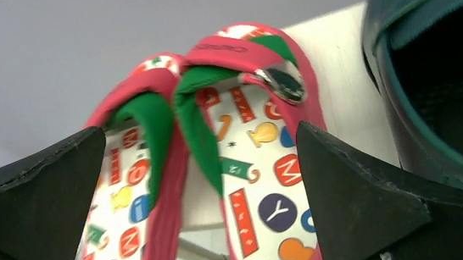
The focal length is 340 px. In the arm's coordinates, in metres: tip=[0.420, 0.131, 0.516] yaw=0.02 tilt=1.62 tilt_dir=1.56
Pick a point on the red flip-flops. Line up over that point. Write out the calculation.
Red flip-flops: pixel (265, 196)
Spot straight below the gripper: (276, 212)
Offset right in the picture ≈ -0.006 m
Offset up in the picture ≈ 0.012 m
Picture right, in the arm's axes = (cos(yaw), sin(yaw)) = (cos(0.02), sin(0.02)) = (1.000, 0.020)
Picture up, in the arm's axes = (-sin(yaw), cos(yaw)) = (-0.020, 1.000)
Move = offset right × picture right + offset up × picture up = -0.006 × (1.000, 0.020) + 0.012 × (-0.020, 1.000) = (-0.006, 0.012) m
New position = tip + move = (0.420, 0.131) + (-0.006, 0.012) = (0.414, 0.143) m
Distance to move = √((-0.006)² + 0.012²) = 0.013 m
Lined up to begin with (within 0.02 m)? 0.013 < 0.02, so yes
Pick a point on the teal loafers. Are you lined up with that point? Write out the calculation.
Teal loafers: pixel (421, 52)
Spot straight below the gripper: (276, 212)
Offset right in the picture ≈ 0.122 m
Offset up in the picture ≈ 0.091 m
Picture right, in the arm's axes = (cos(yaw), sin(yaw)) = (cos(0.02), sin(0.02)) = (1.000, 0.020)
Picture up, in the arm's axes = (-sin(yaw), cos(yaw)) = (-0.020, 1.000)
Move = offset right × picture right + offset up × picture up = 0.122 × (1.000, 0.020) + 0.091 × (-0.020, 1.000) = (0.120, 0.093) m
New position = tip + move = (0.420, 0.131) + (0.120, 0.093) = (0.540, 0.224) m
Distance to move = √(0.120² + 0.093²) = 0.152 m
Lined up (within 0.02 m)? 0.152 ≥ 0.02, so no
